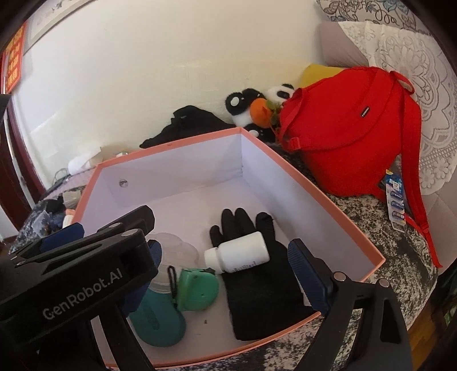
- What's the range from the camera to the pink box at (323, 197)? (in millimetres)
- About 181 mm.
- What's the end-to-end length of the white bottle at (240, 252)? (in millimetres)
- I'd put the white bottle at (240, 252) at 86 mm.
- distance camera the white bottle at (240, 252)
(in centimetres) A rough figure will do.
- Maybe 22 cm.
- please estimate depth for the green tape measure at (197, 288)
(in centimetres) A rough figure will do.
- The camera is 19 cm from the green tape measure at (197, 288).
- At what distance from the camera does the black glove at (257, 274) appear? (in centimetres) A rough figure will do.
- Maybe 22 cm.
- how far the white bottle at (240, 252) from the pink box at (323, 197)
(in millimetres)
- roughly 125 mm
